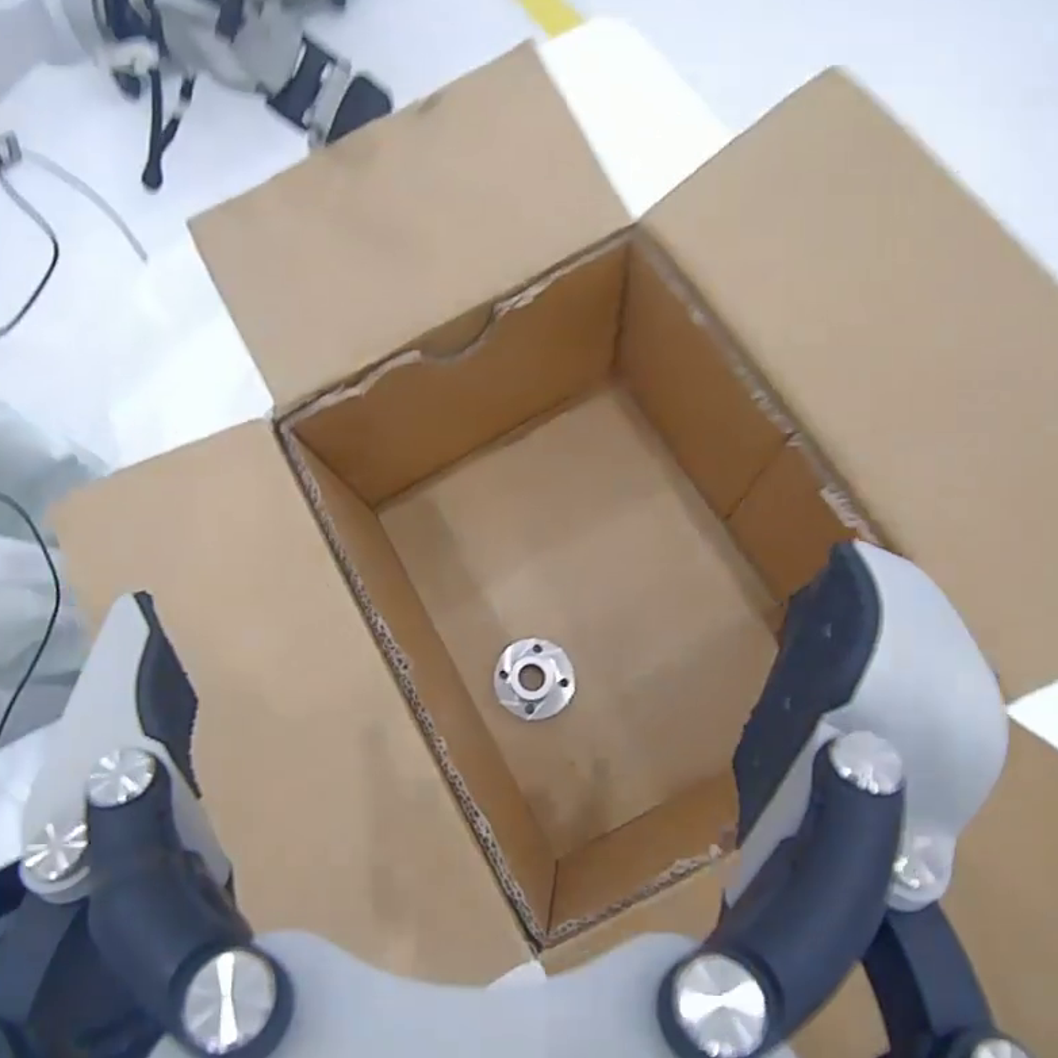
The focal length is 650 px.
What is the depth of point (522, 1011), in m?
0.056
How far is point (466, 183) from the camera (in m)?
0.355
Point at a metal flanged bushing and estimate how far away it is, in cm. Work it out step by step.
Position in the image: (532, 675)
Edges: (535, 637), (535, 720)
Span in the image = 720 − 637 = 83 px
True span ≈ 5.6 cm
Distance = focal length × true span ÷ span in the image = 650 × 5.6 ÷ 83 = 43.9 cm
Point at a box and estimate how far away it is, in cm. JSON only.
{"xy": [586, 428], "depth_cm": 49.5}
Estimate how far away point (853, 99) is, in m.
0.303
